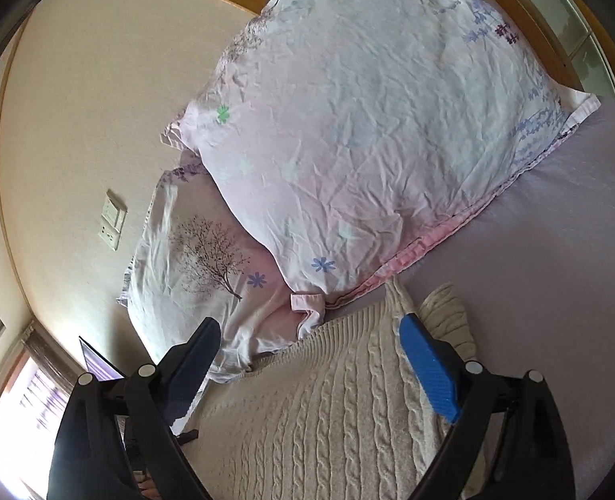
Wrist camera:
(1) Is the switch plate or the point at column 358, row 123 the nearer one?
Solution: the point at column 358, row 123
